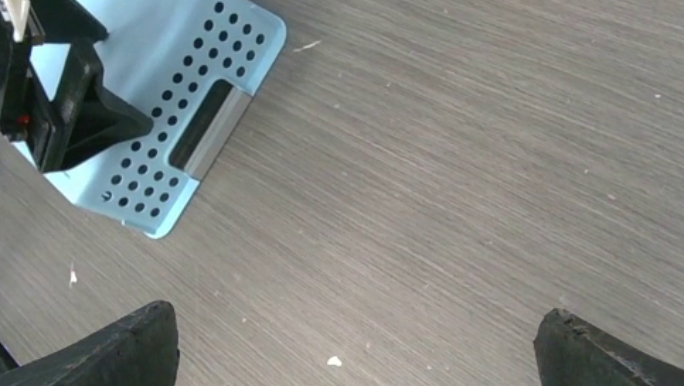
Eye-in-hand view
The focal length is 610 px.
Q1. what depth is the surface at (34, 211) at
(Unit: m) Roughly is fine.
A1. 0.60

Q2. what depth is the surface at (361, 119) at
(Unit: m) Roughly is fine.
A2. 0.45

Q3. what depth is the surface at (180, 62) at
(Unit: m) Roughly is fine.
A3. 0.45

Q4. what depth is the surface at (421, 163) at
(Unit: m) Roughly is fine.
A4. 0.41

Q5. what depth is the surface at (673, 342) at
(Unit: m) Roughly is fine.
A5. 0.31

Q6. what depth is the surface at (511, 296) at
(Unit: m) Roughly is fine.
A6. 0.36

